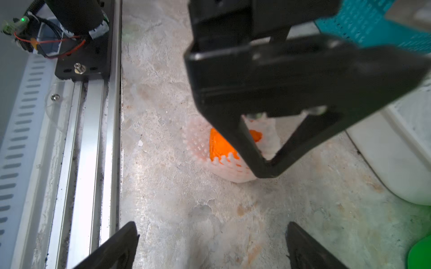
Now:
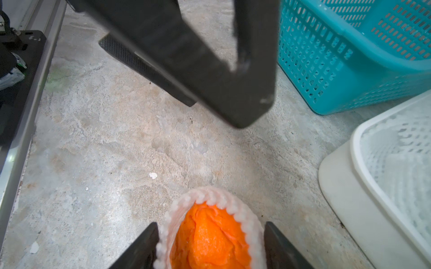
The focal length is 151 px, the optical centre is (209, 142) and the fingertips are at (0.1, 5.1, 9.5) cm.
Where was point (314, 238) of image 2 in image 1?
[334, 158]
